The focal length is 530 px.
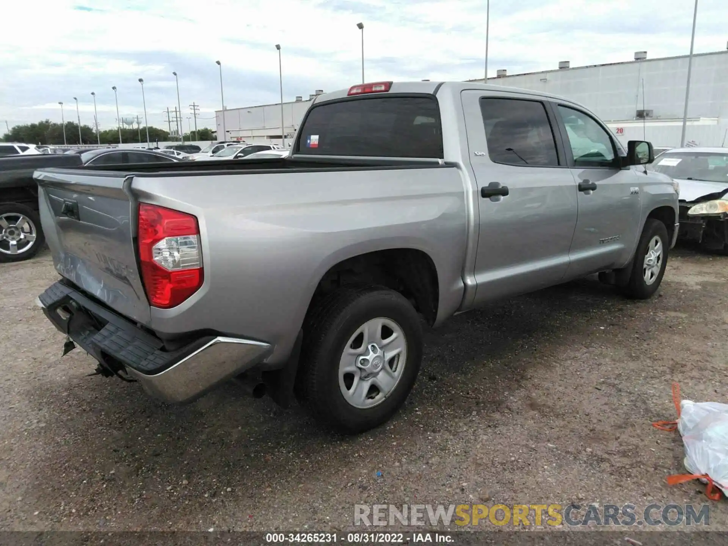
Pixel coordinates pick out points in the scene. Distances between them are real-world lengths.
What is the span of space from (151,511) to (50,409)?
4.48 feet

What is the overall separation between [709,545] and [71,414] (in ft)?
11.2

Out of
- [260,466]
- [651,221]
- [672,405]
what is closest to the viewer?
[260,466]

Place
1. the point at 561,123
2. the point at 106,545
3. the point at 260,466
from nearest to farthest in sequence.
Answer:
the point at 106,545
the point at 260,466
the point at 561,123

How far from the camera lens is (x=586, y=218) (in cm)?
414

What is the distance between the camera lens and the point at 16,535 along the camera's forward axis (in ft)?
7.49

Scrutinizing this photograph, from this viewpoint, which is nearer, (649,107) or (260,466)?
(260,466)

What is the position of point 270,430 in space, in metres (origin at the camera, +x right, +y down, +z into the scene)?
(-0.54, 0.91, 3.08)

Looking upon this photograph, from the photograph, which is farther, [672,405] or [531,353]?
[531,353]

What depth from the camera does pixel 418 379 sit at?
3709mm

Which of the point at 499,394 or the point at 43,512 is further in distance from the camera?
the point at 499,394

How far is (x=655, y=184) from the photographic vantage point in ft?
16.5

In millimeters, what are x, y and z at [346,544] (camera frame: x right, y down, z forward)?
(-74, 1143, 2246)

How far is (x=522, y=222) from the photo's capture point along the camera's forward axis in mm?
3553

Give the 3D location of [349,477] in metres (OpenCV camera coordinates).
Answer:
(-0.07, 1.02, 2.66)

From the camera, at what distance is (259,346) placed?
7.86 ft

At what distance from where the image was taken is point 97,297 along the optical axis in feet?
8.75

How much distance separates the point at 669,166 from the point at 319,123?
698 cm

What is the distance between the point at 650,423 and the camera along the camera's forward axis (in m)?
3.12

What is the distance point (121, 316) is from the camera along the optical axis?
259cm

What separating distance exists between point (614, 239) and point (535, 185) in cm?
137

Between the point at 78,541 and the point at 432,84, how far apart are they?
313cm

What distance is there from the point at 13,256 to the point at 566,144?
24.1 feet
